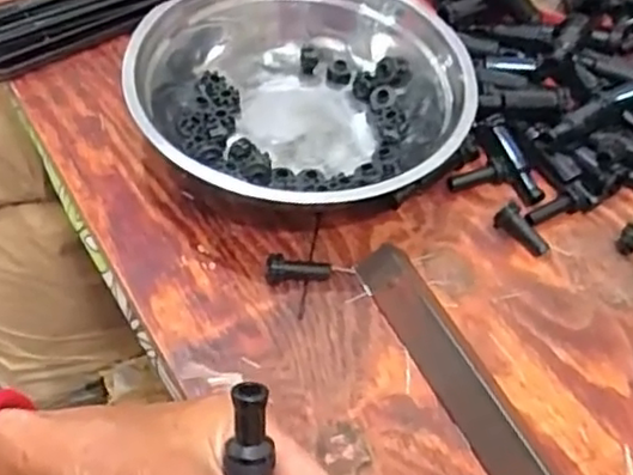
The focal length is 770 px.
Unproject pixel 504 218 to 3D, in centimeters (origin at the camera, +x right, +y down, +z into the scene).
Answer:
(11.9, -1.2, 50.4)

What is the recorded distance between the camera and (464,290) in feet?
1.581

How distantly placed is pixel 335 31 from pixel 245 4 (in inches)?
2.73

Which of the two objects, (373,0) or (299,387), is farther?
(373,0)

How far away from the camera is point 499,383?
1.458ft

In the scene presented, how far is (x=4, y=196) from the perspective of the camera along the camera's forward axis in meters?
0.926

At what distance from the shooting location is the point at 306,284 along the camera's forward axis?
1.538 feet

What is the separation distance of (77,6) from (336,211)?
27.7cm

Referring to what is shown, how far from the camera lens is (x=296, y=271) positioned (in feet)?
1.532

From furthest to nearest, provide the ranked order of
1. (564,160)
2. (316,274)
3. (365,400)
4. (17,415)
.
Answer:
(564,160)
(316,274)
(365,400)
(17,415)

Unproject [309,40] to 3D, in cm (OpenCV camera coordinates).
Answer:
(-0.6, -14.8, 57.9)

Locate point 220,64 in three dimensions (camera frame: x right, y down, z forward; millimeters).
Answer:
(-72, -130, 572)

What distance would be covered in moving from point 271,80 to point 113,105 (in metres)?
0.119

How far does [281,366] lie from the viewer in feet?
1.421

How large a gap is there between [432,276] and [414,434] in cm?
10.6

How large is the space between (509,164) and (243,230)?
0.188 metres

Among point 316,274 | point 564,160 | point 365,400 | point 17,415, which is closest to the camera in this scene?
point 17,415

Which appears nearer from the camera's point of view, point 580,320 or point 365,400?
point 365,400

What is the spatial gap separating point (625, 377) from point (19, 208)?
735 mm

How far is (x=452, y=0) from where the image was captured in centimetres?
62.6

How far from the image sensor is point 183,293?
1.504 ft

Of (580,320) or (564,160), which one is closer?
(580,320)

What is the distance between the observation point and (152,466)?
26.5cm
